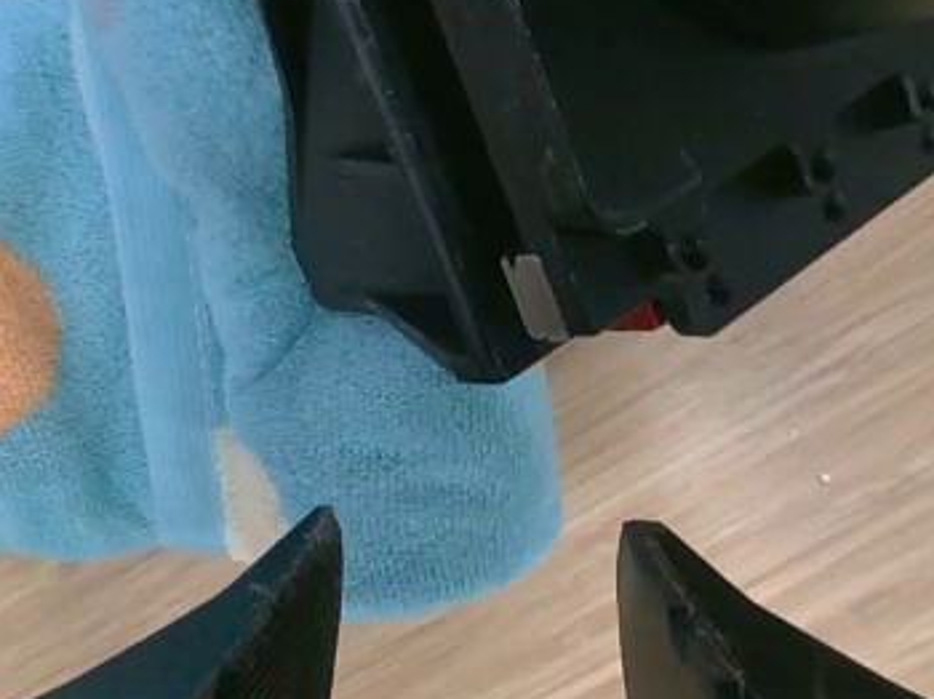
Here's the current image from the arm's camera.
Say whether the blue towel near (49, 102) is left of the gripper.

Yep

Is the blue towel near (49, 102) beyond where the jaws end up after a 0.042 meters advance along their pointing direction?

Yep

